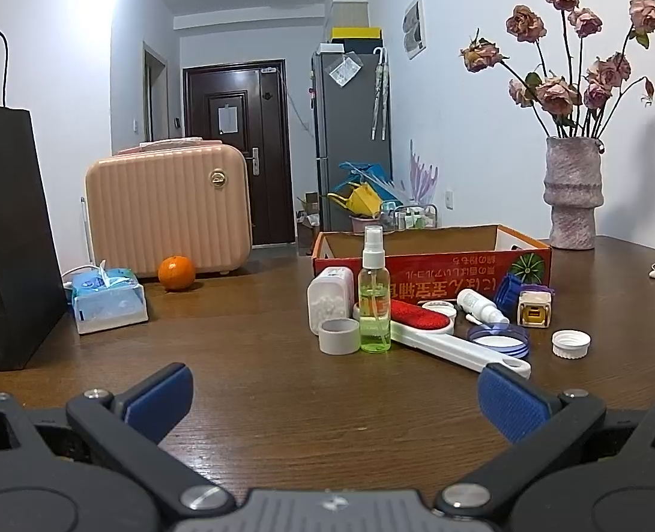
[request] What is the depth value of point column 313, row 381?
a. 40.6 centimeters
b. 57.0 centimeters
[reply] a
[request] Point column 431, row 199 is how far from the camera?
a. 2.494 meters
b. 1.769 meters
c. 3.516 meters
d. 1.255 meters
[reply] a
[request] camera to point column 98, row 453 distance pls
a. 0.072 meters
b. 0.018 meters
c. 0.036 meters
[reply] a
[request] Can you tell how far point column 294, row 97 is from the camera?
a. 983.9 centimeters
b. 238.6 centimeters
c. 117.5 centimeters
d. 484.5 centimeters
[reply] d
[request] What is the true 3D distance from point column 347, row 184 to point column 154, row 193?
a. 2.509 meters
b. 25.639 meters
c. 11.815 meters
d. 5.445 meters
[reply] a
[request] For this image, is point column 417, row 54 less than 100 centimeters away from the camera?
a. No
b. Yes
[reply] a
